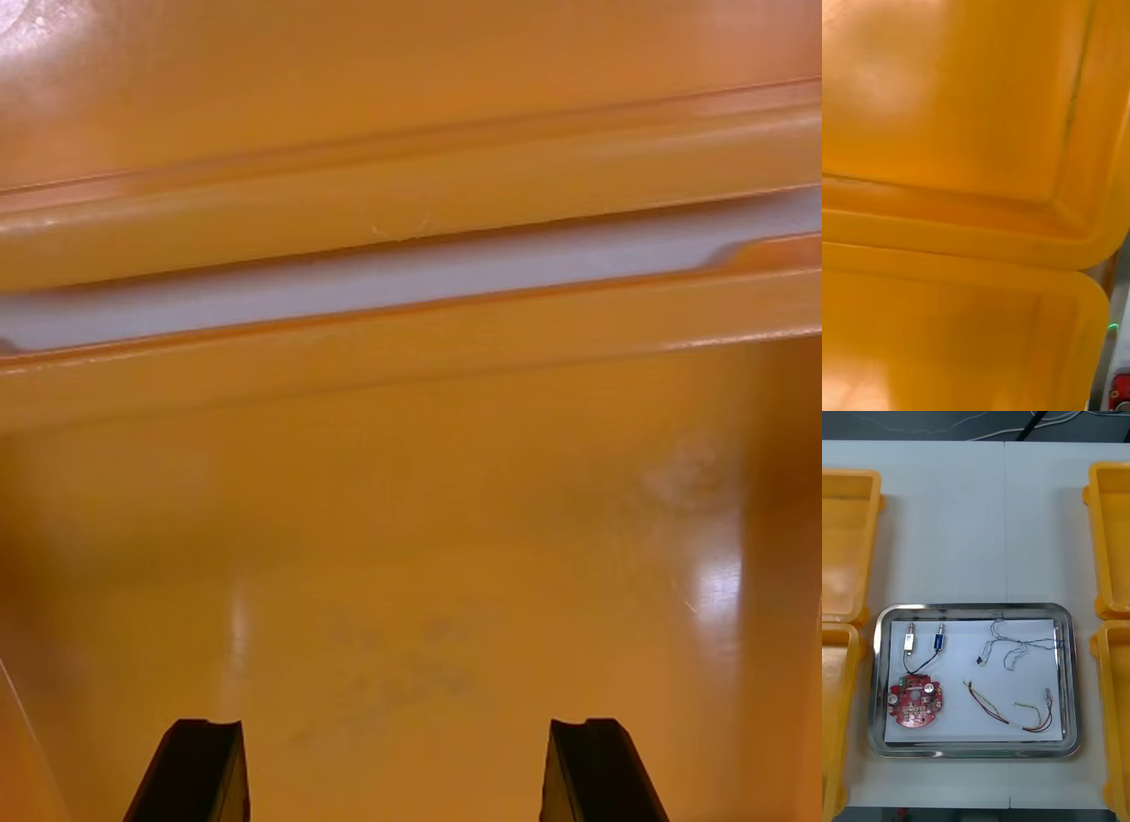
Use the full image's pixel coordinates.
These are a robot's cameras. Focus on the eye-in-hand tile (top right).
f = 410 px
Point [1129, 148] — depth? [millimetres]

188 mm

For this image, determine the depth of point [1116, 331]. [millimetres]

248 mm

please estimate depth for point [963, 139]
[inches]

9.7 in

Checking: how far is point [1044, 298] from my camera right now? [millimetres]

261 mm

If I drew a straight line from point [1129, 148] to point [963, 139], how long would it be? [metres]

0.099 m

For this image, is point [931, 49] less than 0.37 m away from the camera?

yes

